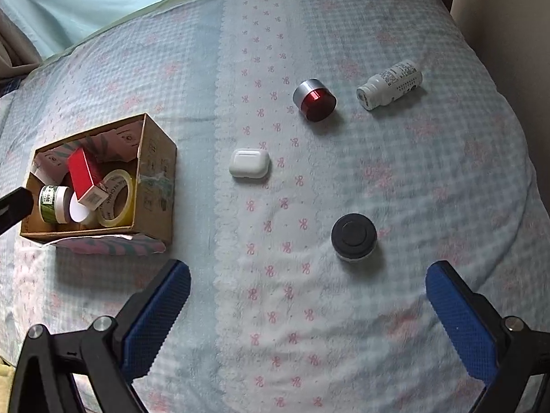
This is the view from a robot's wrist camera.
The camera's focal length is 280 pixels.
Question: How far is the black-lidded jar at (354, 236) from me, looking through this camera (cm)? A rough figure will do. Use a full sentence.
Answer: The black-lidded jar at (354, 236) has a depth from the camera of 32 cm.

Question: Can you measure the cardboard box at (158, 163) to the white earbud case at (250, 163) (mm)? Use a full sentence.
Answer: The segment joining the cardboard box at (158, 163) and the white earbud case at (250, 163) has a length of 138 mm.

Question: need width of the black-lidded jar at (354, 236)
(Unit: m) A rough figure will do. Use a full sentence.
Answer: The physical width of the black-lidded jar at (354, 236) comes out to 0.05 m.

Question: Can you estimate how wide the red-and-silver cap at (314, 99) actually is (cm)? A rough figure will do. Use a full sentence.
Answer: From the image, the width of the red-and-silver cap at (314, 99) is estimated at 7 cm.

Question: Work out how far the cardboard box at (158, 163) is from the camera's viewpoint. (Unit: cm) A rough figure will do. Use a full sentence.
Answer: The depth of the cardboard box at (158, 163) is 37 cm.

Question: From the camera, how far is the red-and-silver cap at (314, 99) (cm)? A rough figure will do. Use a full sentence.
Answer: The camera sees the red-and-silver cap at (314, 99) at a depth of 39 cm.

